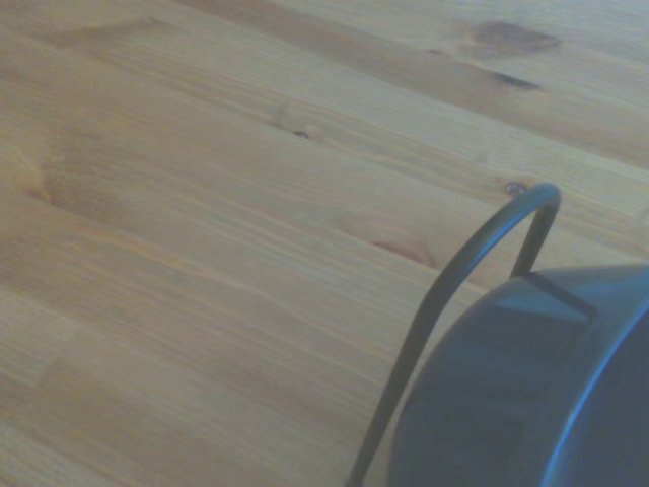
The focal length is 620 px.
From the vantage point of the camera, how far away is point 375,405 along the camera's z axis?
24.8 cm

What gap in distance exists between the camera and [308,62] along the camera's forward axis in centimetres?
36.3

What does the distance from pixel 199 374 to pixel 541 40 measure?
0.280m

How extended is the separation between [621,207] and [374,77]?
14.8 cm

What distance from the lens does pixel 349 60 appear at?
0.364m

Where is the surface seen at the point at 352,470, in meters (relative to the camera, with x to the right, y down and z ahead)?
(0.011, 0.081, 0.227)

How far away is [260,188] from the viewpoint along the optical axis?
31.1 centimetres

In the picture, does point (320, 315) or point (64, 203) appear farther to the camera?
point (64, 203)

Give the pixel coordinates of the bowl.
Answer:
(527,396)

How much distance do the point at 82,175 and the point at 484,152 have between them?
0.670ft

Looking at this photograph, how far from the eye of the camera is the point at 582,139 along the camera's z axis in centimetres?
33.0

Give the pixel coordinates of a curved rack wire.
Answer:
(456, 274)

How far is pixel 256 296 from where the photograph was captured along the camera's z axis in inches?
10.85

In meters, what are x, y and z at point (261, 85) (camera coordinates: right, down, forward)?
(-0.035, -0.091, 0.352)

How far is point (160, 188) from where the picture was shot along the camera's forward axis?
1.016 ft

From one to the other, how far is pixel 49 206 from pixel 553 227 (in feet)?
0.791

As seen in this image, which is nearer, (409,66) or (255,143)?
(255,143)

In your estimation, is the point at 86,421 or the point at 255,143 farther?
the point at 255,143

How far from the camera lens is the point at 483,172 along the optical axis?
317mm
